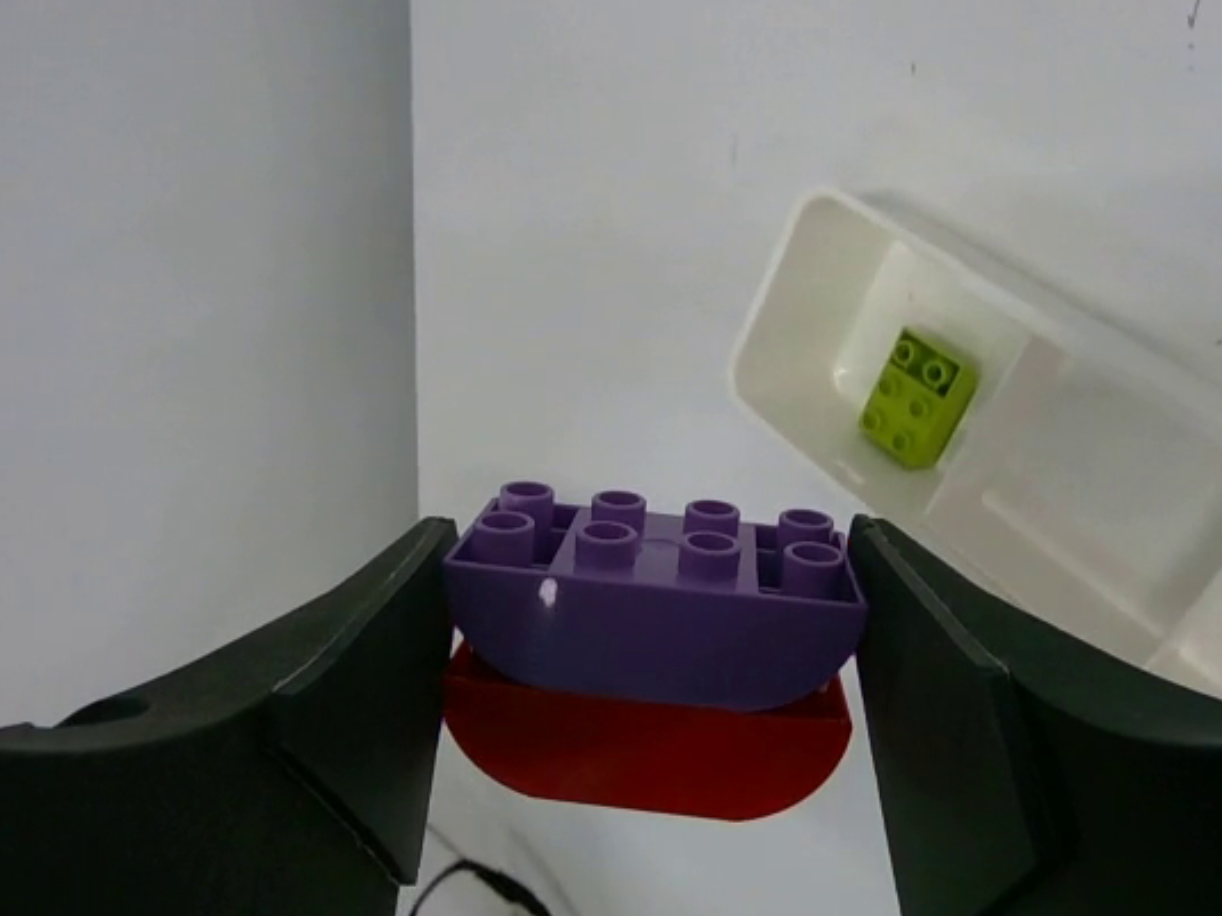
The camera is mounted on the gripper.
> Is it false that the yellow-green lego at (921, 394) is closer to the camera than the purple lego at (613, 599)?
Yes
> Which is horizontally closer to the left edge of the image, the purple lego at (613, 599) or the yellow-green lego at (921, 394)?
The purple lego
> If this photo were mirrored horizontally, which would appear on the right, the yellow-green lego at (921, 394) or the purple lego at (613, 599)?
The purple lego
